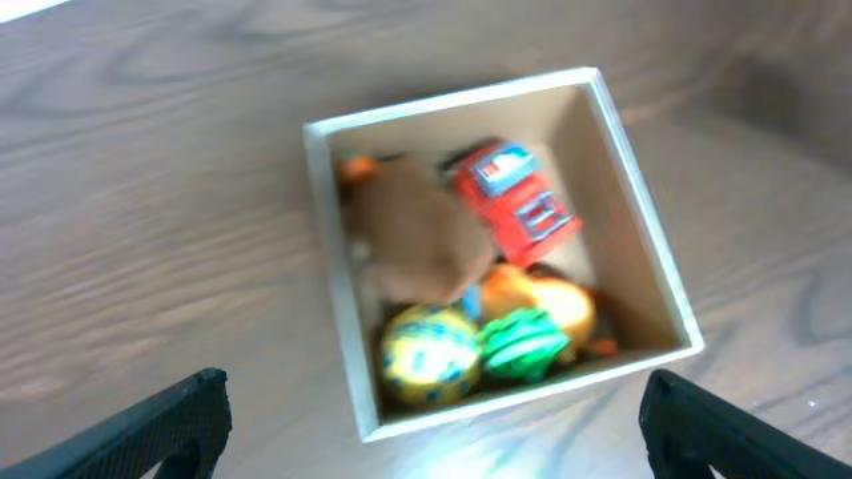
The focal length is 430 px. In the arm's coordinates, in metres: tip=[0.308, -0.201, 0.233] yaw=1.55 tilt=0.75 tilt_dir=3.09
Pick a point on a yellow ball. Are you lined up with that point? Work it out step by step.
Yellow ball: at (429, 353)
Going straight down, the gripper lands at: (419, 380)
Gap right in the image ≈ 0.005 m
Gap up in the image ≈ 0.015 m
Image right, in the arm's axes = (cos(yaw), sin(yaw)) = (cos(1.55), sin(1.55)) = (0.021, 1.000)
Image up, in the arm's axes = (-sin(yaw), cos(yaw)) = (-1.000, 0.021)
Move = gap right × image right + gap up × image up = 0.005 × (0.021, 1.000) + 0.015 × (-1.000, 0.021) = (-0.015, 0.005) m
New position = tip + move = (0.308, -0.201) + (-0.015, 0.005) = (0.293, -0.196) m
Length of the move = √((-0.015)² + 0.005²) = 0.016 m
Lined up (within 0.02 m)? 0.016 < 0.02, so yes
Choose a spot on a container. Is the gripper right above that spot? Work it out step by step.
Container: at (639, 228)
Going straight down, the gripper lands at: (419, 380)
Gap right in the image ≈ 0.130 m
Gap up in the image ≈ 0.088 m
Image right, in the arm's axes = (cos(yaw), sin(yaw)) = (cos(1.55), sin(1.55)) = (0.021, 1.000)
Image up, in the arm's axes = (-sin(yaw), cos(yaw)) = (-1.000, 0.021)
Move = gap right × image right + gap up × image up = 0.130 × (0.021, 1.000) + 0.088 × (-1.000, 0.021) = (-0.085, 0.132) m
New position = tip + move = (0.308, -0.201) + (-0.085, 0.132) = (0.223, -0.069) m
Length of the move = √((-0.085)² + 0.132²) = 0.157 m
Lined up (within 0.02 m)? 0.157 ≥ 0.02, so no
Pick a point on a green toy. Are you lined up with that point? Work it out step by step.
Green toy: at (517, 342)
Going straight down, the gripper lands at: (419, 380)
Gap right in the image ≈ 0.057 m
Gap up in the image ≈ 0.021 m
Image right, in the arm's axes = (cos(yaw), sin(yaw)) = (cos(1.55), sin(1.55)) = (0.021, 1.000)
Image up, in the arm's axes = (-sin(yaw), cos(yaw)) = (-1.000, 0.021)
Move = gap right × image right + gap up × image up = 0.057 × (0.021, 1.000) + 0.021 × (-1.000, 0.021) = (-0.020, 0.057) m
New position = tip + move = (0.308, -0.201) + (-0.020, 0.057) = (0.288, -0.144) m
Length of the move = √((-0.020)² + 0.057²) = 0.060 m
Lined up (within 0.02 m)? 0.060 ≥ 0.02, so no
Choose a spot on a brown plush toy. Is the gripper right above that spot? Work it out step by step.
Brown plush toy: at (420, 233)
Going straight down, the gripper lands at: (419, 380)
Gap right in the image ≈ -0.002 m
Gap up in the image ≈ 0.085 m
Image right, in the arm's axes = (cos(yaw), sin(yaw)) = (cos(1.55), sin(1.55)) = (0.021, 1.000)
Image up, in the arm's axes = (-sin(yaw), cos(yaw)) = (-1.000, 0.021)
Move = gap right × image right + gap up × image up = -0.002 × (0.021, 1.000) + 0.085 × (-1.000, 0.021) = (-0.085, 0.000) m
New position = tip + move = (0.308, -0.201) + (-0.085, 0.000) = (0.223, -0.201) m
Length of the move = √((-0.085)² + 0.000²) = 0.085 m
Lined up (within 0.02 m)? 0.085 ≥ 0.02, so no
